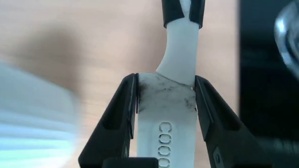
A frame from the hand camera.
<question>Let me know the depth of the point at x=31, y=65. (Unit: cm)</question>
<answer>The depth is 41.1 centimeters.</answer>
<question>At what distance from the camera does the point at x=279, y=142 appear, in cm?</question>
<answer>Looks like 28.2 centimeters.</answer>
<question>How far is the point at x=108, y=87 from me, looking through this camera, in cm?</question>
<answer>Depth: 34.0 centimeters.</answer>
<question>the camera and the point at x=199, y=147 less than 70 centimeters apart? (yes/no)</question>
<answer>yes</answer>
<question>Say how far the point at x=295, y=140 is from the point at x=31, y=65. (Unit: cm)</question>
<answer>Roughly 58.3 centimeters.</answer>
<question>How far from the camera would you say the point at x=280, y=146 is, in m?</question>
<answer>0.280 meters from the camera.</answer>
